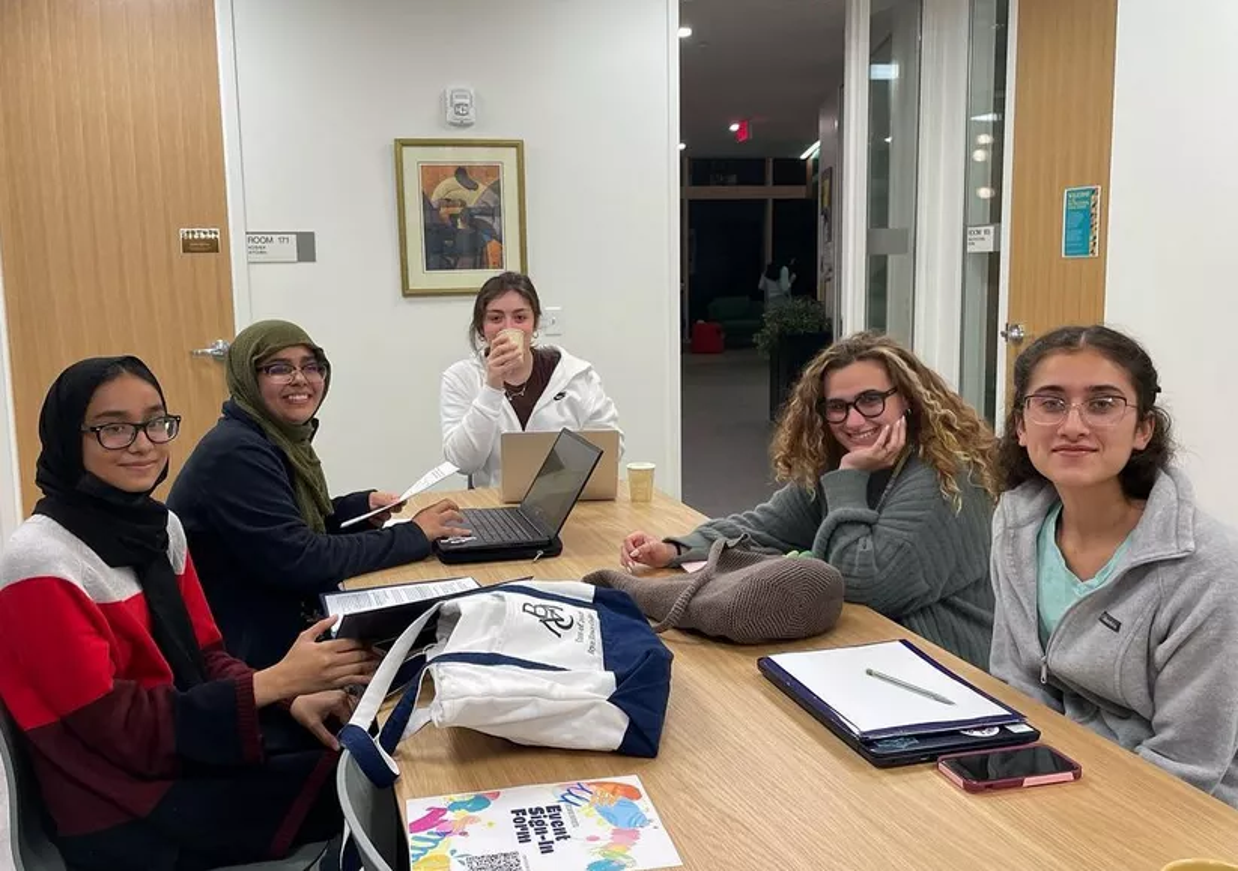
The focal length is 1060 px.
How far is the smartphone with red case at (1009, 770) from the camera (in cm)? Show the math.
Edge pixels: (945, 775), (1075, 761)
Actual span across the line of sight: about 15.4 cm
Span in pixels = sqrt((1075 - 945)^2 + (775 - 761)^2) = 131 px
Depth = focal length * actual span / span in pixels = 1060 * 15.4 / 131 = 124.6 cm
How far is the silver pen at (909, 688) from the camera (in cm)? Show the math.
Edge pixels: (865, 670), (954, 704)
Actual span across the line of sight: about 13.2 cm
Span in pixels = sqrt((954 - 865)^2 + (704 - 670)^2) = 95 px
Depth = focal length * actual span / span in pixels = 1060 * 13.2 / 95 = 147.3 cm
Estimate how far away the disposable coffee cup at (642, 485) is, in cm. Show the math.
Edge pixels: (640, 462), (640, 503)
Actual span across the line of sight: about 10.6 cm
Span in pixels = 503 - 462 = 41 px
Depth = focal length * actual span / span in pixels = 1060 * 10.6 / 41 = 274.0 cm
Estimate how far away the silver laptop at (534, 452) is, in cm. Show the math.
Edge pixels: (500, 468), (620, 464)
Actual span across the line of sight: about 30.5 cm
Span in pixels = sqrt((620 - 500)^2 + (468 - 464)^2) = 120 px
Depth = focal length * actual span / span in pixels = 1060 * 30.5 / 120 = 269.4 cm
